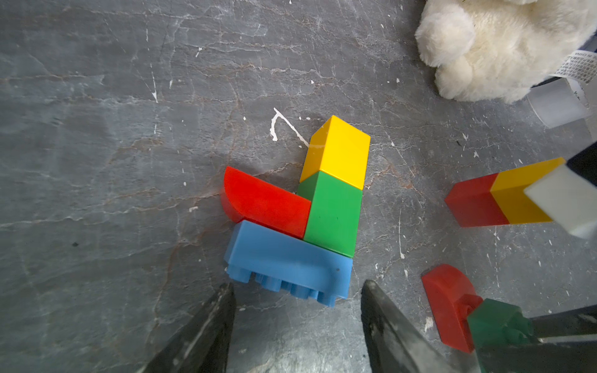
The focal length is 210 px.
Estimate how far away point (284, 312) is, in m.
0.125
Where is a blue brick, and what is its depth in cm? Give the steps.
Location: (291, 264)
Endpoints: (281, 288), (298, 239)
Size in pixels = sqrt((298 - 281)^2 + (288 - 239)^2) = 52 px
Real size ≈ 2.7 cm
Distance = focal length * real size / size in pixels = 210 * 2.7 / 52 = 10.9 cm
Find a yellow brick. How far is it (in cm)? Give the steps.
Location: (339, 145)
Endpoints: (332, 175), (341, 119)
Size in pixels = sqrt((341 - 332)^2 + (175 - 119)^2) = 57 px
Real size ≈ 3.7 cm
Distance = focal length * real size / size in pixels = 210 * 3.7 / 57 = 13.6 cm
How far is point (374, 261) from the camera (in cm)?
15.8
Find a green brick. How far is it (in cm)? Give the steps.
Location: (332, 224)
Endpoints: (322, 247), (332, 176)
Size in pixels = sqrt((332 - 322)^2 + (247 - 176)^2) = 72 px
Real size ≈ 3.8 cm
Distance = focal length * real size / size in pixels = 210 * 3.8 / 72 = 11.1 cm
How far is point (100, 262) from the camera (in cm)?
9.8
